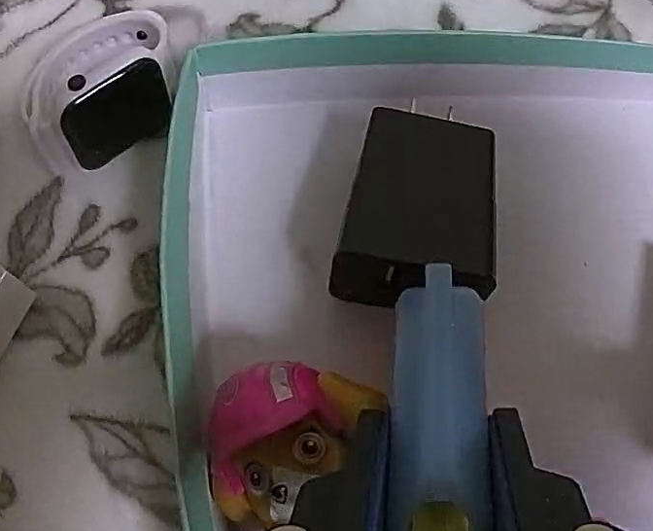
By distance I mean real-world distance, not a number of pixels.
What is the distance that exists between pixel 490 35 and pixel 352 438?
13.8 centimetres

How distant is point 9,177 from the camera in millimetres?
186

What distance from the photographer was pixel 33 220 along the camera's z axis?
181 mm

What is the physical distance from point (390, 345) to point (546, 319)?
49 mm

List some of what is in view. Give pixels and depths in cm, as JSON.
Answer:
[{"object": "pink puppy toy", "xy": [279, 435], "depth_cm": 12.8}, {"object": "white smartwatch", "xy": [104, 89], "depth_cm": 16.6}, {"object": "shallow teal-rimmed box", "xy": [174, 230], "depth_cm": 15.3}, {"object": "black charger", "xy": [420, 206], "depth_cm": 15.4}, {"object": "blue toy", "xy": [439, 376], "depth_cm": 11.6}]

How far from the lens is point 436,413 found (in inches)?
4.32

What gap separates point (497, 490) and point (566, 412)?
82 mm

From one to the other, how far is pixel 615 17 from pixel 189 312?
0.689ft

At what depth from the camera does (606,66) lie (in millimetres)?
193

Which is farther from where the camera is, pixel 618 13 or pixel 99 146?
pixel 618 13

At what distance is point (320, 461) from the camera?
127 millimetres

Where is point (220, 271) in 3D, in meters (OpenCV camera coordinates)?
(-0.031, 0.002, 0.175)

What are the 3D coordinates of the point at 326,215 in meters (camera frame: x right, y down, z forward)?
(0.000, -0.015, 0.183)

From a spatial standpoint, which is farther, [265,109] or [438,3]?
[438,3]

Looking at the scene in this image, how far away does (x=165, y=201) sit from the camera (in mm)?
151

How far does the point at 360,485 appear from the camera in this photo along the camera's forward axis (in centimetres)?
9.1

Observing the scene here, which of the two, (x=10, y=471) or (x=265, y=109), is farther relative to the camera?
(x=265, y=109)

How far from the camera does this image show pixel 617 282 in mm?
179
